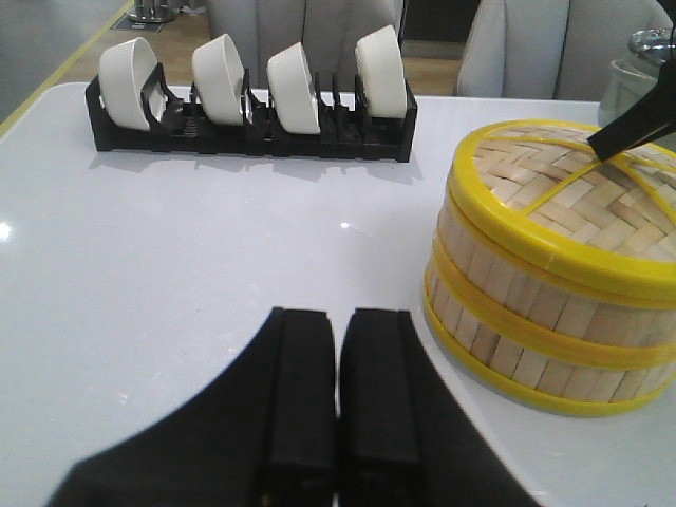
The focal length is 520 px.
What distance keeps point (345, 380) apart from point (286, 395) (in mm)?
13

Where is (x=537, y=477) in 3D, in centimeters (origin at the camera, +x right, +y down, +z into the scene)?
(13.3, 16.6, 35.1)

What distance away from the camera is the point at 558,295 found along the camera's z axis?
33.7 cm

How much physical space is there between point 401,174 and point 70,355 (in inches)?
16.80

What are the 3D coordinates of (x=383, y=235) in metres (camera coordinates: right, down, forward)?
(0.049, 0.005, 0.560)

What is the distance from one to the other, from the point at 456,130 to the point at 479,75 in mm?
227

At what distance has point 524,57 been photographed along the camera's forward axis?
40.27 inches

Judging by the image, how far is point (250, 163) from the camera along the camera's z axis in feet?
2.170

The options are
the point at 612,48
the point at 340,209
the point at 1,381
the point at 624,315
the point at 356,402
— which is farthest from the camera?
the point at 612,48

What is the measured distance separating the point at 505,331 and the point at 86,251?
38.8 centimetres

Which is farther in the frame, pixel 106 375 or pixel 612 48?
pixel 612 48

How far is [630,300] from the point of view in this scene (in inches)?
12.70

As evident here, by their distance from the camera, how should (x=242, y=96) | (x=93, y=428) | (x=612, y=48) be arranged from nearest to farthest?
(x=93, y=428)
(x=242, y=96)
(x=612, y=48)

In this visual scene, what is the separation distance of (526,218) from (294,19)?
1235mm

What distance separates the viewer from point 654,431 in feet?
1.270

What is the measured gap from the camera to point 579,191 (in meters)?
0.357

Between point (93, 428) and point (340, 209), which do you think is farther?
point (340, 209)

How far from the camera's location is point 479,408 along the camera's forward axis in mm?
392

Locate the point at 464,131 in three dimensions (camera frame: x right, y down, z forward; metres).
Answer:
(0.190, -0.150, 0.787)

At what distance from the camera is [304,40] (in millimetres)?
1441

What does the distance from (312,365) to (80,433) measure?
332 millimetres

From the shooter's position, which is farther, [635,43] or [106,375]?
[635,43]

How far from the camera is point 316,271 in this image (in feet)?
1.651
